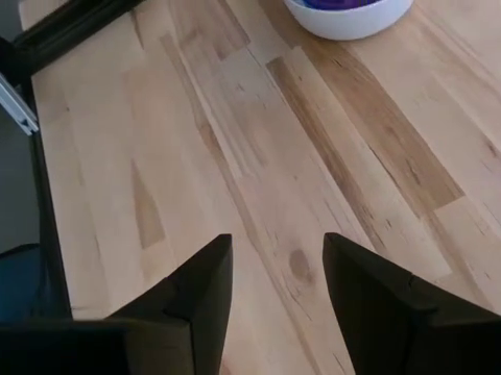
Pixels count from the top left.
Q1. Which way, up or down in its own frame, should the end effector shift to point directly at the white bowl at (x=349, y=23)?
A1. up

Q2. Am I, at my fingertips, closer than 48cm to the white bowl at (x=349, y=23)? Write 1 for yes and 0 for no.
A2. 1

